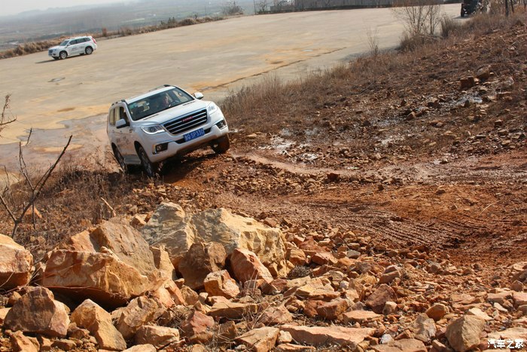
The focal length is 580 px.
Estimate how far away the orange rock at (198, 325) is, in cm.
466.0
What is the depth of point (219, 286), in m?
5.586
